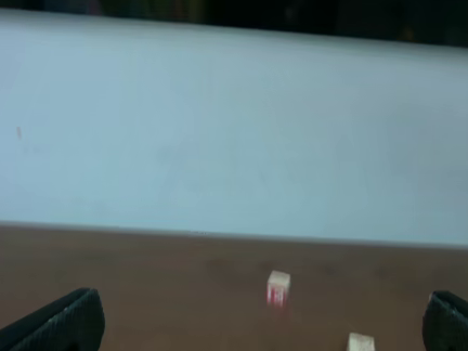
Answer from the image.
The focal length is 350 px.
1. What move in the plane at right angles to the fingers makes the tool tip face the block at (360, 345) head-on? Answer in centimeters. A rough figure will do.
right by 12, then down by 29
2. Along the tool's pointing axis, how far past the tip is the block at (360, 345)? Answer in centimeters. A rough figure will do. Digits only.
22
